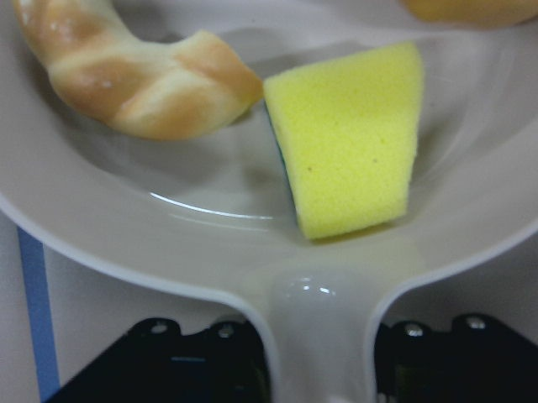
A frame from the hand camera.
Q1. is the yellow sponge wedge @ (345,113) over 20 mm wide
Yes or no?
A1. yes

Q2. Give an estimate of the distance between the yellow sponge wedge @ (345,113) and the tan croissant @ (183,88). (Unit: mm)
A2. 57 mm

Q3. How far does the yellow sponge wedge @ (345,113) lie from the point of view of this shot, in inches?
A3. 5.5 in

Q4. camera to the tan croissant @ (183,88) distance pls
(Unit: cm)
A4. 13.6 cm

